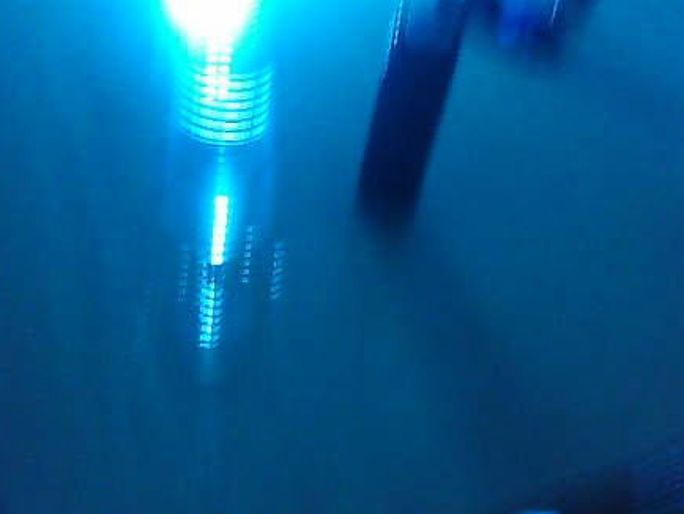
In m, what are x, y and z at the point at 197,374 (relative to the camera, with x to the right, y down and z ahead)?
(-0.110, 0.090, 0.546)

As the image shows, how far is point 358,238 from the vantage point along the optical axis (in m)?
0.689

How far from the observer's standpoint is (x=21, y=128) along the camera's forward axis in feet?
2.428

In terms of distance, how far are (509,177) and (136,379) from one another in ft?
1.534

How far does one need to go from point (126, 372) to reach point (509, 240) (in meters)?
0.393

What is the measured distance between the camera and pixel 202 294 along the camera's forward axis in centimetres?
60.7

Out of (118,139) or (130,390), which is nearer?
(130,390)

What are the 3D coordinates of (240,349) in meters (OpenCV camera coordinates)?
(-0.081, 0.074, 0.570)

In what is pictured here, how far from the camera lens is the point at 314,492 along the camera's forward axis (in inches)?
19.29

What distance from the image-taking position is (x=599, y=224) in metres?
0.764

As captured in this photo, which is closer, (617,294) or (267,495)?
(267,495)

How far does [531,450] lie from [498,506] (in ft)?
0.196

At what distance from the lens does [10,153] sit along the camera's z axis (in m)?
0.707

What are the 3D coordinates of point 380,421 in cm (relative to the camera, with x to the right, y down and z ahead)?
(2.9, 12.4, 54.3)

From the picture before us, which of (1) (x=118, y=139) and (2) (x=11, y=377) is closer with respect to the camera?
(2) (x=11, y=377)

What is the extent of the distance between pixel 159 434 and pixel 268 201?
0.281 metres

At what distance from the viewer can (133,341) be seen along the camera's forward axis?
559 mm

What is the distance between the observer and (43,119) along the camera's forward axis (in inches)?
29.78

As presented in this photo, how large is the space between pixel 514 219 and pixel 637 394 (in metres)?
0.220

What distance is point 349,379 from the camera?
0.567m

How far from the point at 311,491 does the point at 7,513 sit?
0.630ft
